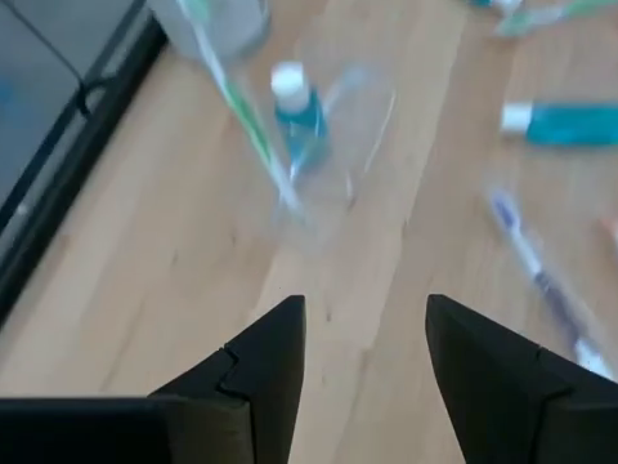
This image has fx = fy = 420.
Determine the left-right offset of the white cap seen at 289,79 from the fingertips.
left by 1.3 inches
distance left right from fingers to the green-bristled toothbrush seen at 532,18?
right by 6.8 inches
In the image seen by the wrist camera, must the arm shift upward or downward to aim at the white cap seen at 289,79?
up
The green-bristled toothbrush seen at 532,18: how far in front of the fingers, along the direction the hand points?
12.3 inches
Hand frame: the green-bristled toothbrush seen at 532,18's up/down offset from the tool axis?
up by 4.4 inches
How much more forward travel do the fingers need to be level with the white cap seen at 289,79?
7.5 inches
